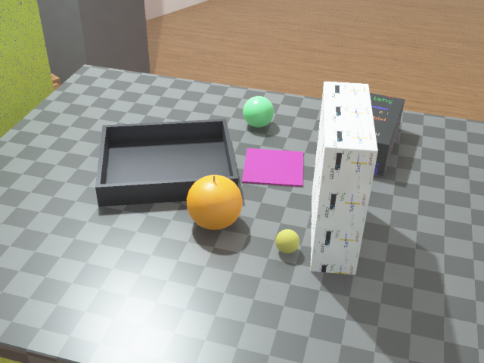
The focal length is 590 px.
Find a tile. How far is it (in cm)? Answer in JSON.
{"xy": [273, 167], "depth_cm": 99.1}
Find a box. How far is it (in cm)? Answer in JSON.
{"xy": [342, 177], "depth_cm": 70.6}
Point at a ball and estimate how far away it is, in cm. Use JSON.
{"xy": [287, 241], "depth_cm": 80.8}
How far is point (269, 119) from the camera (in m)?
1.08
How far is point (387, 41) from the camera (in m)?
3.49
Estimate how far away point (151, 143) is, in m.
1.05
